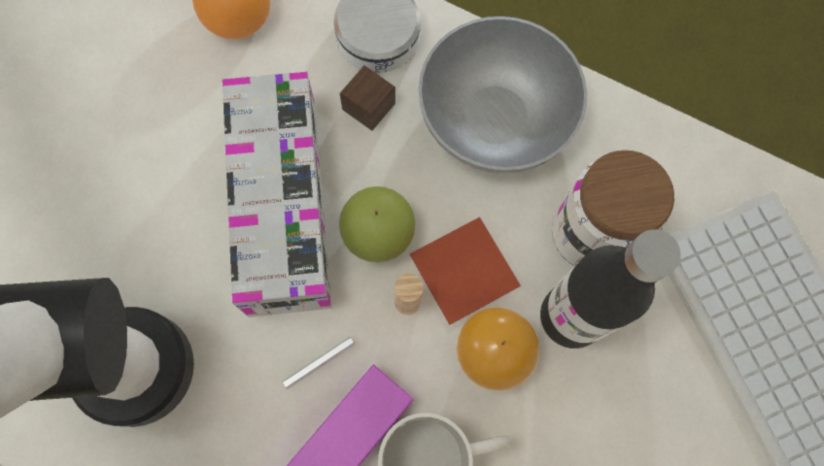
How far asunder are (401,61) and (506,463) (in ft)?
1.285

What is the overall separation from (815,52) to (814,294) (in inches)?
45.10

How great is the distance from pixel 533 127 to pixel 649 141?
0.115 m

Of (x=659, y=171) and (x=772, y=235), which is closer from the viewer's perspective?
(x=659, y=171)

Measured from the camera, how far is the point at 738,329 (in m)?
0.670

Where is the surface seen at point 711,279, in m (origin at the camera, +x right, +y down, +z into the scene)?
(0.273, 0.042, 0.679)

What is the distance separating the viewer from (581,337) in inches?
24.21

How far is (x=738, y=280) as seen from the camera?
2.228ft

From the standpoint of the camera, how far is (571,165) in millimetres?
725

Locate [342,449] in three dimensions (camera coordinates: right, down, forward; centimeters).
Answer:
(-5.8, 18.0, 61.9)

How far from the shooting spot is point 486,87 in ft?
2.435

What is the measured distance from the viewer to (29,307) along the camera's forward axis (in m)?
0.448

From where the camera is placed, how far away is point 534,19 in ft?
5.309

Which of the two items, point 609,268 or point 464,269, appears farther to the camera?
point 464,269

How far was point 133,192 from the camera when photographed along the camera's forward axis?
0.709 m

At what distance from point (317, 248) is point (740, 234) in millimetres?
391

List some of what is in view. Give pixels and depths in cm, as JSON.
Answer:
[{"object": "tile", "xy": [464, 270], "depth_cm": 69.1}, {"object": "jar", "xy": [612, 204], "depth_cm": 59.0}]

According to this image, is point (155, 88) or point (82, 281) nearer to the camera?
point (82, 281)
